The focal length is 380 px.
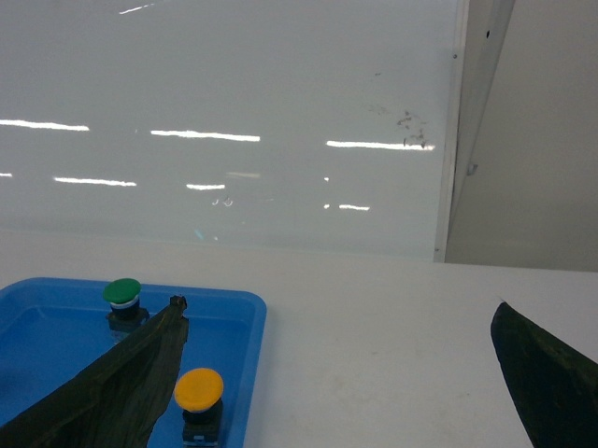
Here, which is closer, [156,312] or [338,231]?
[156,312]

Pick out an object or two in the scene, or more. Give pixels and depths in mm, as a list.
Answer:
- yellow button (199, 399): 291 mm
- vertical post (477, 119): 576 mm

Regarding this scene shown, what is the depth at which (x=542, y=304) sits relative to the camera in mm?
538

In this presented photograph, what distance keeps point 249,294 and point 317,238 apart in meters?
0.20

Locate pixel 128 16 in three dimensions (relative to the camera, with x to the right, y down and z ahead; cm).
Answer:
(-27.6, -33.4, 58.1)

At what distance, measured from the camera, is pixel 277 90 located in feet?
1.98

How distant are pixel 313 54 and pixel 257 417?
0.52m

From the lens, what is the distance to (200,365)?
407 millimetres

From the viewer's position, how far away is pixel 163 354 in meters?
0.09

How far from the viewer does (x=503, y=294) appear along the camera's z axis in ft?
1.82

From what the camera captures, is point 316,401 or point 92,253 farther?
point 92,253

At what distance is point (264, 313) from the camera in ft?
1.46

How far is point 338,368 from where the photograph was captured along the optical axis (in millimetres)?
421

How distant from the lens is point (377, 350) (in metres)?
0.45

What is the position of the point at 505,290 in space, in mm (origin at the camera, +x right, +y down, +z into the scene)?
(302, 93, 562)

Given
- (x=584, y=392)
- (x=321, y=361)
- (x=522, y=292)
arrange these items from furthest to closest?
(x=522, y=292) > (x=321, y=361) > (x=584, y=392)

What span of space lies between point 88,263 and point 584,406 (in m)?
0.62

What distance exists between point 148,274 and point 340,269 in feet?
0.94
